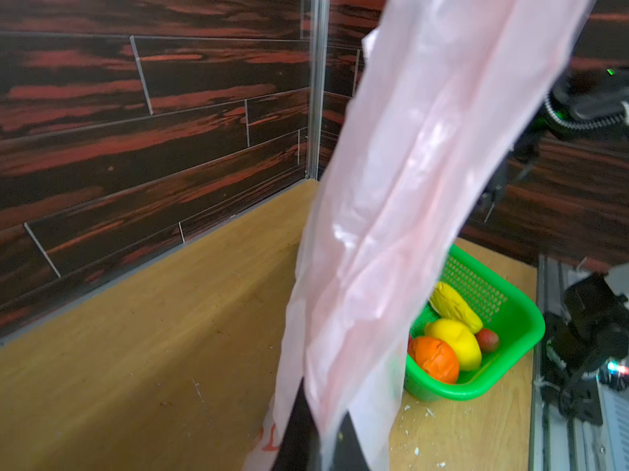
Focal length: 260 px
- What's the camera depth reading for the green basket located at x=509, y=326?
A) 78.1 cm
B) 42.9 cm
C) 23.6 cm
- B
- Depth comparison between the spot at x=608, y=110 and the spot at x=247, y=51: which is farther?
A) the spot at x=247, y=51
B) the spot at x=608, y=110
- A
- Nearer to camera: the spot at x=196, y=76, or the spot at x=26, y=435?
A) the spot at x=196, y=76
B) the spot at x=26, y=435
- B
- How far away does the spot at x=42, y=204 sit from the point where this was shot?
A) 16.4 cm
B) 42.0 cm
C) 26.2 cm
D) 67.3 cm
- B
- How far off is the spot at x=521, y=187 from whoever took this picture?
A) 15.2 cm
B) 62.8 cm
C) 30.9 cm
- B
- How far from the camera would you say the spot at x=559, y=358 is?
A) 42.5 cm
B) 21.3 cm
- A
